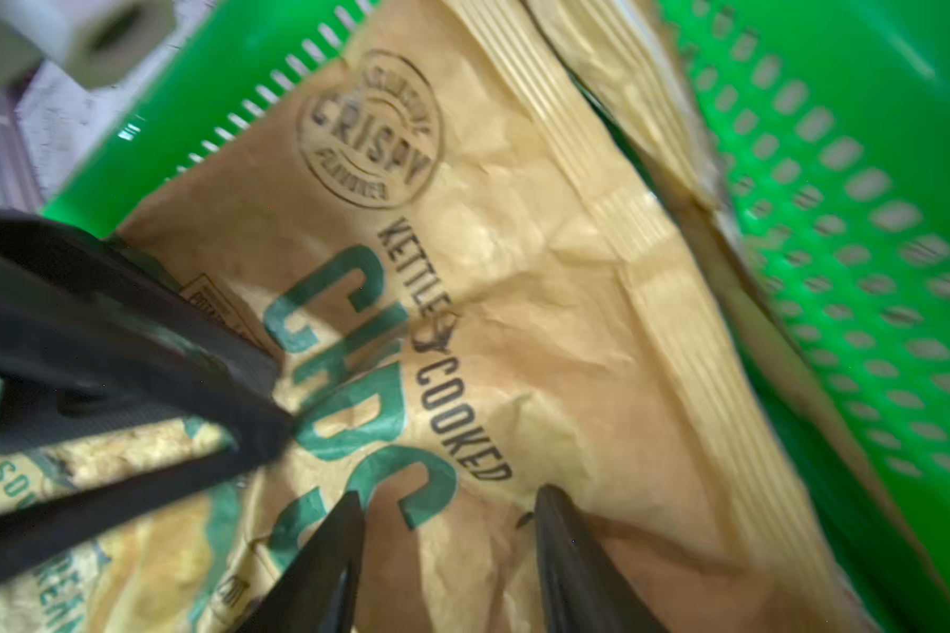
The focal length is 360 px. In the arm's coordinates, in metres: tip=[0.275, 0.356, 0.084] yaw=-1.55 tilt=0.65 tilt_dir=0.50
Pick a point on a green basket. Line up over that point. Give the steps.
Green basket: at (833, 84)
Spot straight below the gripper: (455, 513)
Offset right in the picture ≈ 0.081 m
Offset up in the picture ≈ 0.089 m
Picture right, in the arm's axes = (cos(yaw), sin(yaw)) = (cos(-1.55), sin(-1.55)) = (0.021, -1.000)
Picture up, in the arm's axes = (-sin(yaw), cos(yaw)) = (1.000, 0.021)
Move = offset right * picture right + offset up * picture up = 0.081 * (0.021, -1.000) + 0.089 * (1.000, 0.021) = (0.091, -0.079) m
Target = tip + move = (0.275, 0.356) + (0.091, -0.079) = (0.366, 0.277) m
Distance to move = sqrt(0.091^2 + (-0.079)^2) = 0.121 m
Lined up already (within 0.02 m)? 0.121 >= 0.02, so no
